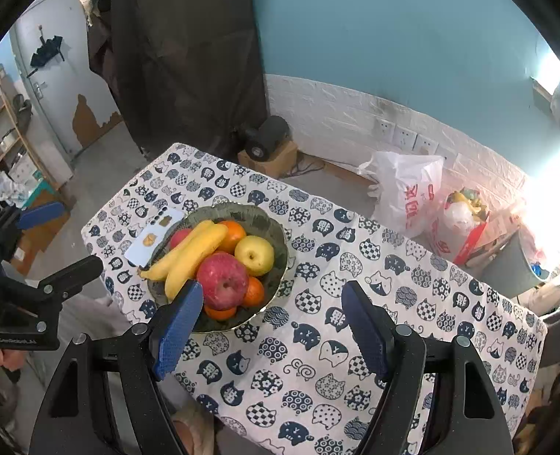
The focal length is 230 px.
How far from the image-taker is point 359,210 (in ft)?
2.95

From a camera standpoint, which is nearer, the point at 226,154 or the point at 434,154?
the point at 434,154

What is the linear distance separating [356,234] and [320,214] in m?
0.08

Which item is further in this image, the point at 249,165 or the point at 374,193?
the point at 249,165

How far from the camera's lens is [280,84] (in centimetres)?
84.6

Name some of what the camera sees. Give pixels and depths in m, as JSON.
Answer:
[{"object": "banana", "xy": [198, 257], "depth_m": 0.286}, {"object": "bowl", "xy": [278, 242], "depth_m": 0.366}]

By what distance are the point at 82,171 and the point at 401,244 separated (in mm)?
2361

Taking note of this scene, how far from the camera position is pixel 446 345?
0.06 meters

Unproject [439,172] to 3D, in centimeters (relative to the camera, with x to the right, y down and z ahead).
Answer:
(57.2, -19.4, 64.6)

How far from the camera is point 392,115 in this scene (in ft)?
2.20

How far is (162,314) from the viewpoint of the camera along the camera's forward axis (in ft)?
0.27

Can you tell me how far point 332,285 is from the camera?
1.088ft

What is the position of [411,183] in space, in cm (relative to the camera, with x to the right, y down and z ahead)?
(43.6, -14.5, 65.0)

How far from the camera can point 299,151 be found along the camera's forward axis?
109.3 centimetres

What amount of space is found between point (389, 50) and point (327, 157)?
58.3 cm

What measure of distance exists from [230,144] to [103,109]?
205.5cm

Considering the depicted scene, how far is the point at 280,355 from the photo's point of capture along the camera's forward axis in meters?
0.28

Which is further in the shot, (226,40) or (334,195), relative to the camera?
(334,195)
